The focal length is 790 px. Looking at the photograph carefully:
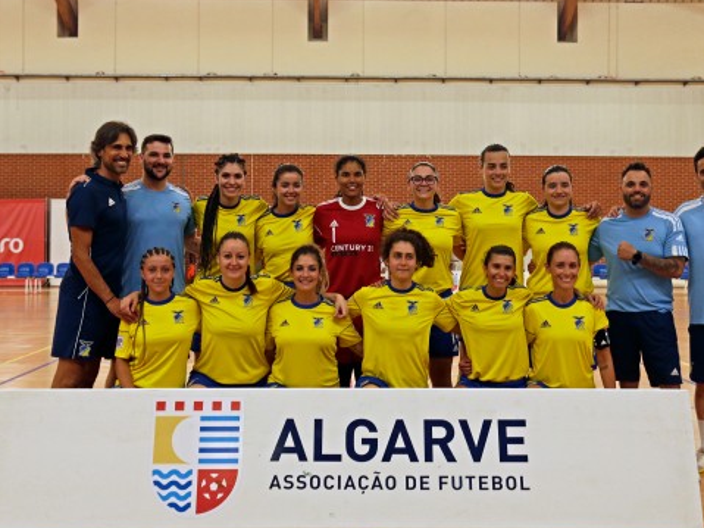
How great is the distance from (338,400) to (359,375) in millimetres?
1076

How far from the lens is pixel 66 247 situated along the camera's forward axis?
23097mm

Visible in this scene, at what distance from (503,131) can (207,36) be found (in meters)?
8.49

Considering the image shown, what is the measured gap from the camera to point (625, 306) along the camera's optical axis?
4.70 metres

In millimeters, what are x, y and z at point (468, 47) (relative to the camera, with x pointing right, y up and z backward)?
(3175, 5903, -21664)

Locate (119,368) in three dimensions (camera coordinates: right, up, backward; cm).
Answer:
(-121, -55, -420)

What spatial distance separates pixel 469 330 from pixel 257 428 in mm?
1393

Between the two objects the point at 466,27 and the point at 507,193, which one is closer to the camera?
the point at 507,193

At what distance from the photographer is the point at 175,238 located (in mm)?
4625

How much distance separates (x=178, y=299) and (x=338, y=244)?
1065 mm

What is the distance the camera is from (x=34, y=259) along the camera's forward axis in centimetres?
2284

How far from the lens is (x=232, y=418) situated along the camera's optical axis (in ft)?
11.7

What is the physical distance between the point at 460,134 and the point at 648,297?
17731 millimetres

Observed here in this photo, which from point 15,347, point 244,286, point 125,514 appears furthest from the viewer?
point 15,347

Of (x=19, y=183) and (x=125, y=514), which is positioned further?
(x=19, y=183)

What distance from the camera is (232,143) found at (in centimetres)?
2211

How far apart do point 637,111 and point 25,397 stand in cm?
2085

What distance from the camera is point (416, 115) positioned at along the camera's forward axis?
21.8 meters

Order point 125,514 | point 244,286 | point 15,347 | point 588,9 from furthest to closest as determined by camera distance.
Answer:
point 588,9, point 15,347, point 244,286, point 125,514

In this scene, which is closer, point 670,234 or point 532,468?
point 532,468

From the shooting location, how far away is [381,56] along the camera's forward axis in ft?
71.4

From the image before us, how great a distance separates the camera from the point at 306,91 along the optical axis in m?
21.8

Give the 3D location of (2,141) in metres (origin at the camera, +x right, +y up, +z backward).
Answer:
(-9.73, 3.39, -22.54)
